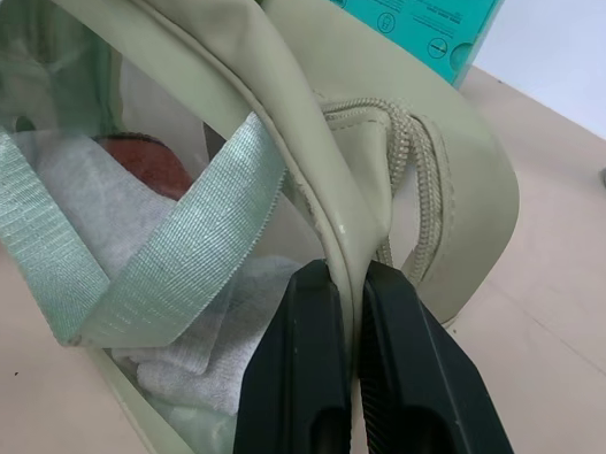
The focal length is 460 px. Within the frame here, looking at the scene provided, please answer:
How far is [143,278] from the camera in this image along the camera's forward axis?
0.112 meters

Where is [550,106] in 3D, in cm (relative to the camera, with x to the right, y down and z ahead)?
(31.9, -15.6, 58.6)

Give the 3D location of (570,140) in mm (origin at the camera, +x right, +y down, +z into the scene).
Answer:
(311, -100, 528)

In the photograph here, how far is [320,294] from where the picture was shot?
0.074 meters

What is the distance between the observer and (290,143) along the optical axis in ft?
0.297

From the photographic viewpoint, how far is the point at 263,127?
0.320 feet

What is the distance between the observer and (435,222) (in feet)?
0.355

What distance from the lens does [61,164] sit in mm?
183

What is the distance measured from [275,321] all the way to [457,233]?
0.061m

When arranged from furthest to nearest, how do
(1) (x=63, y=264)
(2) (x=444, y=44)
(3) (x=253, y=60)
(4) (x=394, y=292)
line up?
(2) (x=444, y=44) → (1) (x=63, y=264) → (3) (x=253, y=60) → (4) (x=394, y=292)

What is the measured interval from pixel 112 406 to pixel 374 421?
15.4 centimetres

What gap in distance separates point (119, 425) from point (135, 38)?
14.9cm

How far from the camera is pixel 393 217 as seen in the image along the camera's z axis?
0.339 feet

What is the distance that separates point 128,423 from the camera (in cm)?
18.6

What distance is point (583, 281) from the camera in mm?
333

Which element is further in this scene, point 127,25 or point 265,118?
point 127,25

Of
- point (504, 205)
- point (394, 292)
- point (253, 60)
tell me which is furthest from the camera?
point (504, 205)

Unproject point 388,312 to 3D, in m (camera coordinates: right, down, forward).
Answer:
(0.014, 0.014, 0.073)

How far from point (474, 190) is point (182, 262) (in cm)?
7.5

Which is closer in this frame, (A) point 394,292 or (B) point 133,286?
(A) point 394,292

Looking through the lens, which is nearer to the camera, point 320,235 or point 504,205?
point 320,235

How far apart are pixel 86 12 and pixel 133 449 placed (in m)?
0.160
